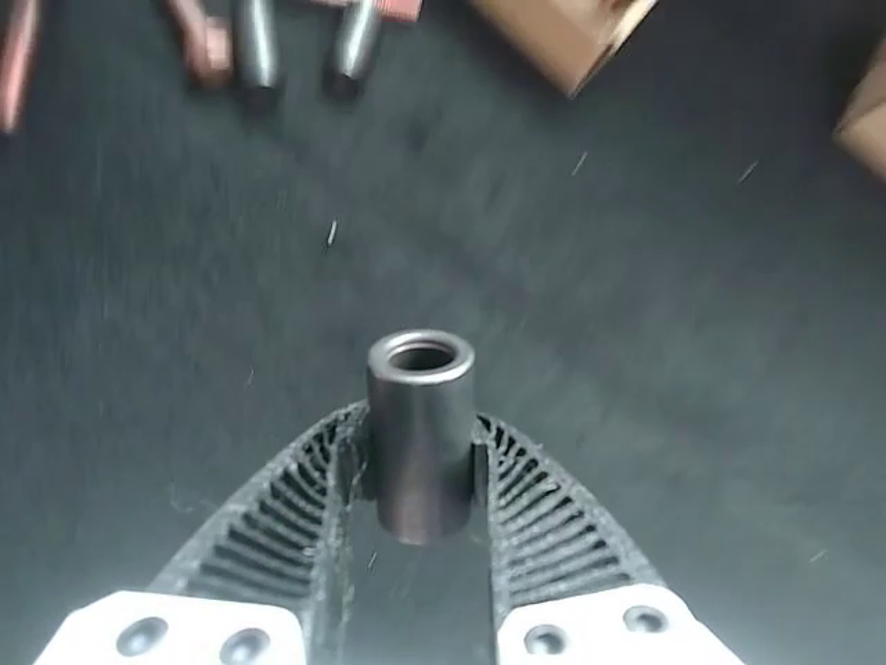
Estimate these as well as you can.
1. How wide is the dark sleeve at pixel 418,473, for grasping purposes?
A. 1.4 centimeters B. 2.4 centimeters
B
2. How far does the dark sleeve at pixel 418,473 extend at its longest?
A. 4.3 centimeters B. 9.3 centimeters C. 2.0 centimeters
A
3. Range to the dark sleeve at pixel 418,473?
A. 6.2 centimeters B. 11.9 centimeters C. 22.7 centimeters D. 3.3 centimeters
B
